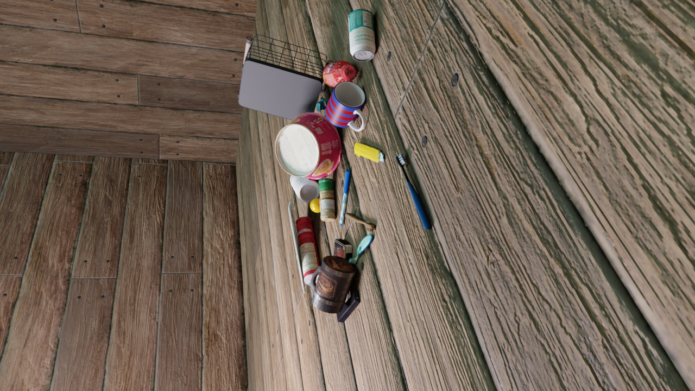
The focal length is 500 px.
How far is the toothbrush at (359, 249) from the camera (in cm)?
109.2
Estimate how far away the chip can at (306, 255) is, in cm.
147.2
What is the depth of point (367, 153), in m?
1.060
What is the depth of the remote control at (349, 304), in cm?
116.6
